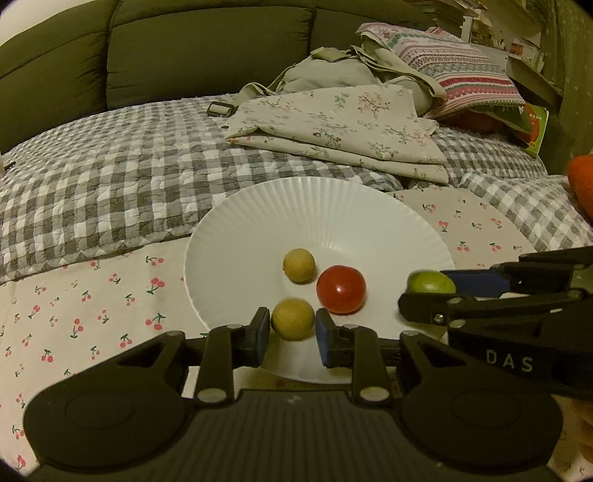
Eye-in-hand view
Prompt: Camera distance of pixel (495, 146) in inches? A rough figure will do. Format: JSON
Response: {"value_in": 18}

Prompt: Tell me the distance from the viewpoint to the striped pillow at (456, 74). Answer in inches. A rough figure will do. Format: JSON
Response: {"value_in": 16}

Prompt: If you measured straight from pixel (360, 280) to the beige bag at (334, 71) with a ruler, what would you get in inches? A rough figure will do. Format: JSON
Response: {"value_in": 19}

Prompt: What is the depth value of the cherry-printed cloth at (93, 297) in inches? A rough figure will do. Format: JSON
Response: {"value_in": 8}

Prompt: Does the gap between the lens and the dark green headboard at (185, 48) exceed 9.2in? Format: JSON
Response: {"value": true}

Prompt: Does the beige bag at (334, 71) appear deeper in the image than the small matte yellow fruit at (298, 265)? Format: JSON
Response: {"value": true}

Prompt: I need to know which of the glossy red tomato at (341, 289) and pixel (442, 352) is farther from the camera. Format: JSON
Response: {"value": "glossy red tomato at (341, 289)"}

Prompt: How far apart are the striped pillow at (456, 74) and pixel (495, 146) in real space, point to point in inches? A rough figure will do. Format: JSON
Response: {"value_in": 7}

